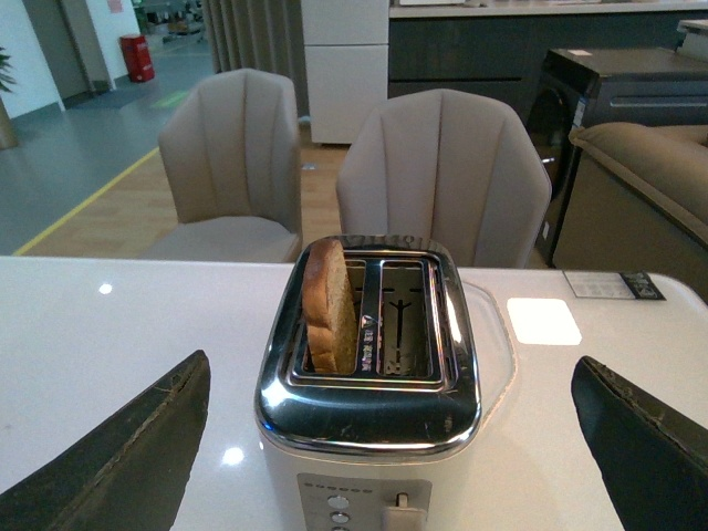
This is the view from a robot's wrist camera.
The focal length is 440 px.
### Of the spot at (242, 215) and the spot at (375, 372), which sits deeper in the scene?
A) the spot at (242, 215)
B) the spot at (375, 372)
A) the spot at (242, 215)

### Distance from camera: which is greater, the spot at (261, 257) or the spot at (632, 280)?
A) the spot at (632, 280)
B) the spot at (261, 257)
B) the spot at (261, 257)

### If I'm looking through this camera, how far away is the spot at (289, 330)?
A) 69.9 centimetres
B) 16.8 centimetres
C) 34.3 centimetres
C) 34.3 centimetres

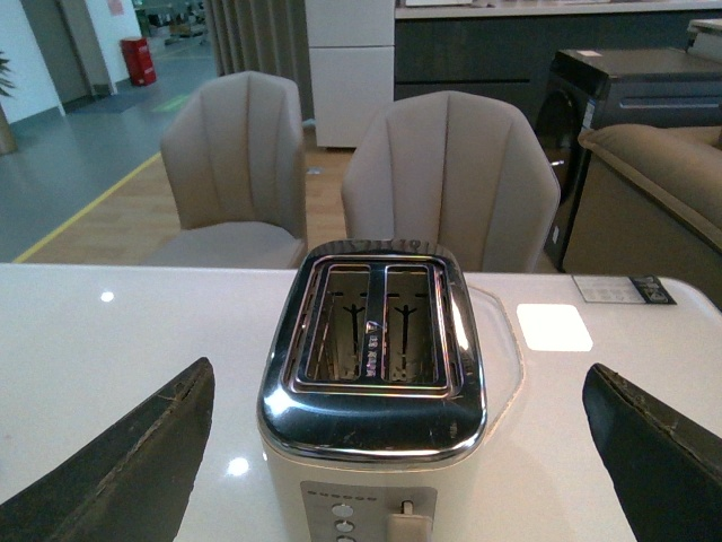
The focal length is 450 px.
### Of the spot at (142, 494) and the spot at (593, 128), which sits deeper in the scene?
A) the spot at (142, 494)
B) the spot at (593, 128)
B) the spot at (593, 128)

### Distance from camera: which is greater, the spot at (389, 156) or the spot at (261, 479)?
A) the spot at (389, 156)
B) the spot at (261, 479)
A) the spot at (389, 156)

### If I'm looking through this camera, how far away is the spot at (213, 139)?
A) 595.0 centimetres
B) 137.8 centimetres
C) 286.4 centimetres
B) 137.8 centimetres

